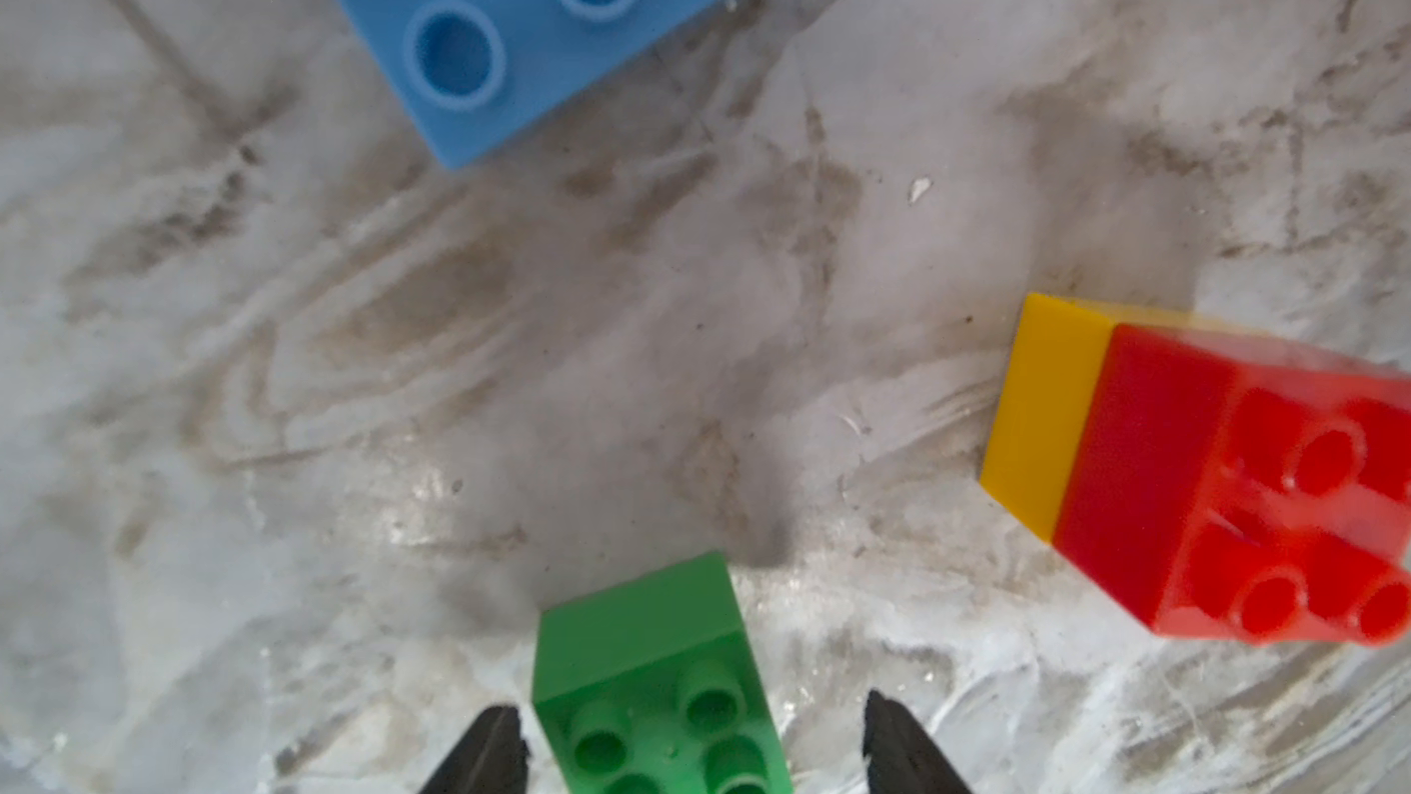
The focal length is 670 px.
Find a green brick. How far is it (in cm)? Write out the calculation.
Position in the image: (661, 698)
Opposite edges: (554, 751), (760, 679)
Size in pixels = √((760 - 554)² + (751 - 679)²) = 218 px
Physical size ≈ 3.0 cm
Distance from the camera = focal length · physical size / size in pixels = 670 · 3.0 / 218 = 9.2 cm
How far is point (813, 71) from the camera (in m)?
0.093
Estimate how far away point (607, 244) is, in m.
0.096
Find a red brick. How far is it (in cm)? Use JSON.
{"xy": [1243, 480], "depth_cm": 7.8}
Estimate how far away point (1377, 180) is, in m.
0.110
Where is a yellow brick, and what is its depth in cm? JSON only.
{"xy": [1045, 408], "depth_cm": 10.0}
